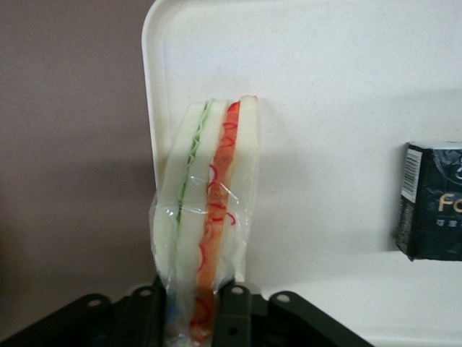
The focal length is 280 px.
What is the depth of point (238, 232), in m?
0.130
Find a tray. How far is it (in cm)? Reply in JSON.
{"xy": [339, 65], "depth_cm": 18.0}
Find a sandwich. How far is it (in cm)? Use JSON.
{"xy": [210, 196], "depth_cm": 13.5}
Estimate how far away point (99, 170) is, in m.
0.216
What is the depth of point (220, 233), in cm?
12.8
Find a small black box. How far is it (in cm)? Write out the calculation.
Location: (433, 210)
Opposite edges: (428, 142), (428, 259)
Span in pixels = 259 − 142 = 117 px
Physical span ≈ 7.3 cm
Depth = focal length × physical span ÷ span in pixels = 280 × 7.3 ÷ 117 = 17.5 cm
